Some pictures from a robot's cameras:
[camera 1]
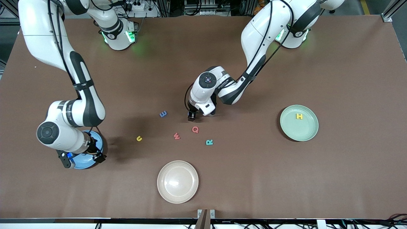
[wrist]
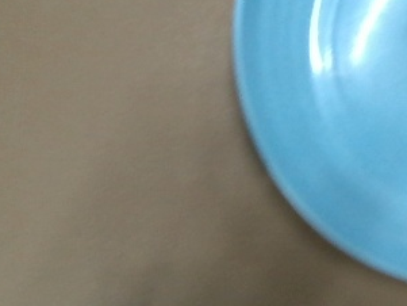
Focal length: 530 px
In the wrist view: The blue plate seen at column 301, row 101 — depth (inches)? 8.4
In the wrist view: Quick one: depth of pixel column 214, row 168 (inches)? 9.1
